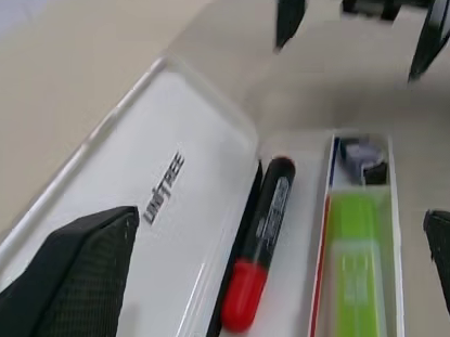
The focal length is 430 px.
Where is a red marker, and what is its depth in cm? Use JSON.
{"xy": [251, 269], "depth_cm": 21.5}
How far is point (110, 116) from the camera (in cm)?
20.1
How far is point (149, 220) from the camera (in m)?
0.198
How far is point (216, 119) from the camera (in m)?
0.262
